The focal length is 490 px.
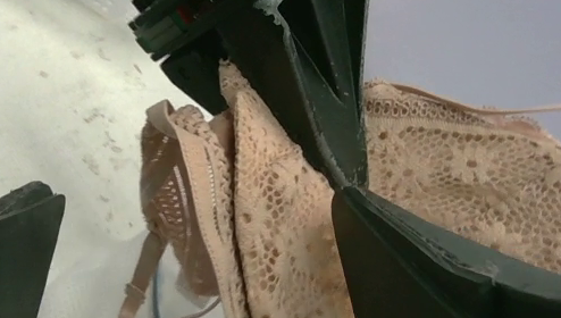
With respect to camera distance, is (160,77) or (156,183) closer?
(156,183)

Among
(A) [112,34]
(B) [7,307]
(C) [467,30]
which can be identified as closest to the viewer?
(B) [7,307]

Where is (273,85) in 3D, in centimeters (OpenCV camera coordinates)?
(-0.3, -2.3, 15.3)

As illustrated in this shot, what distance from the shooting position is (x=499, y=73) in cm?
72.0

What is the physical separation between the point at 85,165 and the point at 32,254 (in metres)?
0.321

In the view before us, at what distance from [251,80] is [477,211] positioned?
89 millimetres

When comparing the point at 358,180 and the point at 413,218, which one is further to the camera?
the point at 358,180

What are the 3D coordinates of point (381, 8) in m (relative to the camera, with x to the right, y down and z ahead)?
(0.149, -0.228, 0.762)

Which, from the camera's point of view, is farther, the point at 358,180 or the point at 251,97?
the point at 358,180

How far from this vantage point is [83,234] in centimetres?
39.7

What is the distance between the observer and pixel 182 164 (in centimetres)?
14.0

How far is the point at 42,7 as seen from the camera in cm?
47.4

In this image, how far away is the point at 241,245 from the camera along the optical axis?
0.134m

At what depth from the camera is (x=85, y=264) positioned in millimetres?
386

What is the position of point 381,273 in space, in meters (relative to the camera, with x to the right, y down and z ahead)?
(0.023, 0.026, 0.121)

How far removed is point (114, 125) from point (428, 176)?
356mm

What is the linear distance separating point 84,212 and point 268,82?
30.9 cm

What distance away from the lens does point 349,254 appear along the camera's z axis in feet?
0.472

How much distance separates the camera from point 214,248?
0.434 feet

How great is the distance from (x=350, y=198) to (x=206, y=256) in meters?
0.044

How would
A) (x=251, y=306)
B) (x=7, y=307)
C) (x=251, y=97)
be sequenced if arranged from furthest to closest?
1. (x=251, y=97)
2. (x=251, y=306)
3. (x=7, y=307)

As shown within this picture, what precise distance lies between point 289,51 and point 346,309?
0.246ft

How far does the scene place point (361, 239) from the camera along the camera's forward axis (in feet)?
0.433
